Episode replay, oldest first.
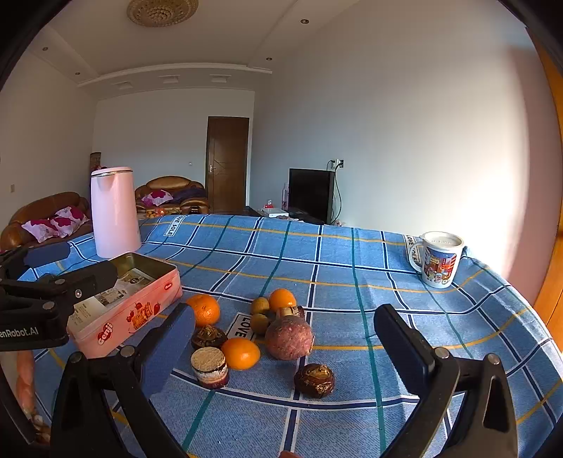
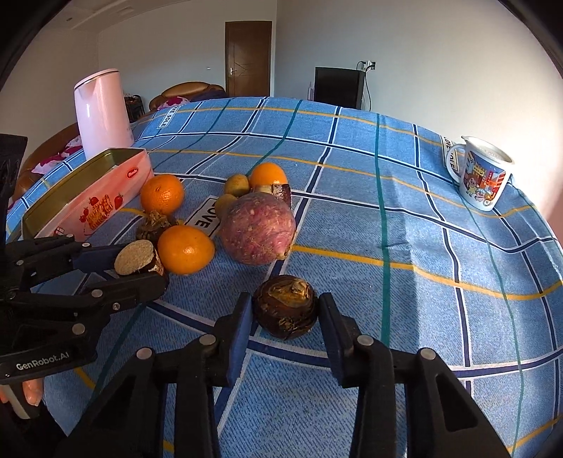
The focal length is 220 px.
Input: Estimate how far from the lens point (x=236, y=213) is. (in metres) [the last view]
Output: Roughly 0.129 m.
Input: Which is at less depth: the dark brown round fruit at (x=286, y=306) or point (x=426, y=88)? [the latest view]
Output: The dark brown round fruit at (x=286, y=306) is closest.
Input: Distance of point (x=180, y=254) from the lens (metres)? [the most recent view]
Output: About 0.129 m from the camera.
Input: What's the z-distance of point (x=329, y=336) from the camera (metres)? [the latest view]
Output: Roughly 0.091 m from the viewpoint.
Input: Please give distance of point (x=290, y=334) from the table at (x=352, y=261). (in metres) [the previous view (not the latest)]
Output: About 0.295 m.
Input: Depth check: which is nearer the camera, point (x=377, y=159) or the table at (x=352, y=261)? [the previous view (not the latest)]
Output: The table at (x=352, y=261) is nearer the lens.
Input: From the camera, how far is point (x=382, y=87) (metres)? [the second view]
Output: 1.143 m.
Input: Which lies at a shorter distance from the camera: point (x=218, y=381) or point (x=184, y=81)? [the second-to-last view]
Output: Point (x=218, y=381) is the nearer one.
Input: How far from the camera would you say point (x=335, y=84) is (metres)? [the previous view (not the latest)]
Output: Roughly 1.595 m.
